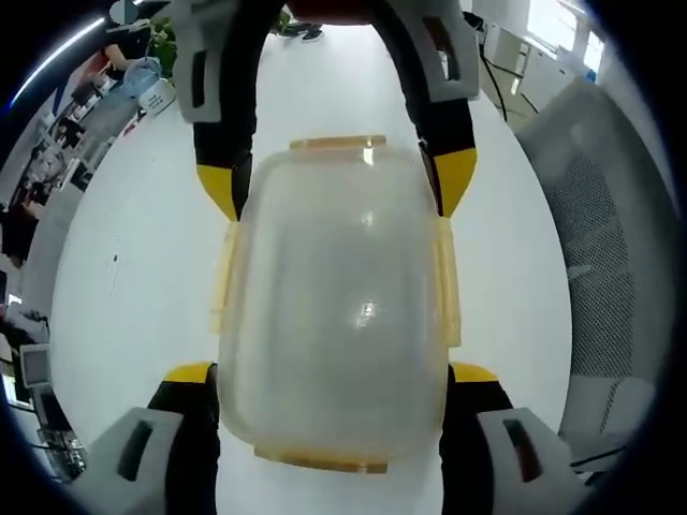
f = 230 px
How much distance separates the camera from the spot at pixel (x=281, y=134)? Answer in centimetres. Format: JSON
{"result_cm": 24.5}
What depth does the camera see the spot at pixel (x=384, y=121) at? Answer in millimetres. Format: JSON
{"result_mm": 232}
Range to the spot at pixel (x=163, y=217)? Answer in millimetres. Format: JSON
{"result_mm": 228}
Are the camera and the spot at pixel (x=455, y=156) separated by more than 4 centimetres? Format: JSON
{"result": true}
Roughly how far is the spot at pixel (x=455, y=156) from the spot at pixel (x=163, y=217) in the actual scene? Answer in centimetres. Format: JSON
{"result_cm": 31.5}
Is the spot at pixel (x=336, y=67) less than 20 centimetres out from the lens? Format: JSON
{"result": false}
